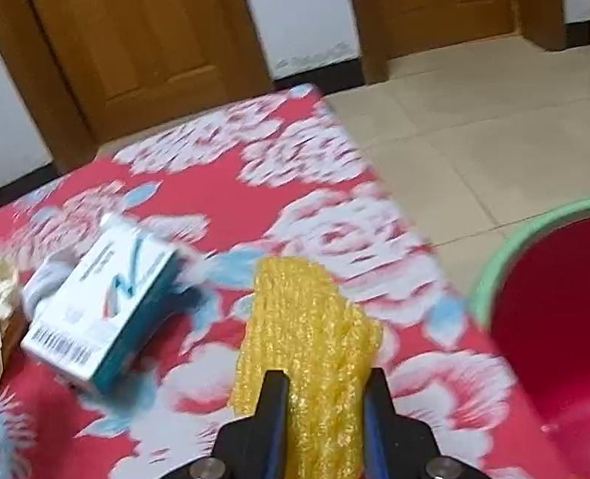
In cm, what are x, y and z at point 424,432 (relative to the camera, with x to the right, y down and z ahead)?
(2.7, 4.0, 8.7)

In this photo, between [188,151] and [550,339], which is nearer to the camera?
[550,339]

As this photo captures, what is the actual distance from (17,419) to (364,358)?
235 millimetres

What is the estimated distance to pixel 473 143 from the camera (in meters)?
1.297

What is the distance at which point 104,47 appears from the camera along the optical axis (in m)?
1.754

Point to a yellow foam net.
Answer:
[312, 383]

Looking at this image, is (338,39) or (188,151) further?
(338,39)

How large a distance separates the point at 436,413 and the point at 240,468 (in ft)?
0.396

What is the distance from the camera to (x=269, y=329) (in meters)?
0.130

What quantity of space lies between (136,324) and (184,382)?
3.9 centimetres

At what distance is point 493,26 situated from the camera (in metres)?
1.917

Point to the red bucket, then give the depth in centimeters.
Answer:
[544, 242], 27.8 centimeters

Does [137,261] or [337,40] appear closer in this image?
[137,261]

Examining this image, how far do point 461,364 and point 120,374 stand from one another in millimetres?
178

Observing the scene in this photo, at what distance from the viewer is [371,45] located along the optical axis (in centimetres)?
168.4

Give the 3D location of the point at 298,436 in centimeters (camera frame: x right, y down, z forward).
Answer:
(0.0, 4.7, 10.2)

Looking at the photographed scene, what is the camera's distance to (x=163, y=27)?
1.726 meters

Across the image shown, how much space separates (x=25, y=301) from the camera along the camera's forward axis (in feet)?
0.818

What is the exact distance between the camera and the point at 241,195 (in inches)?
13.29
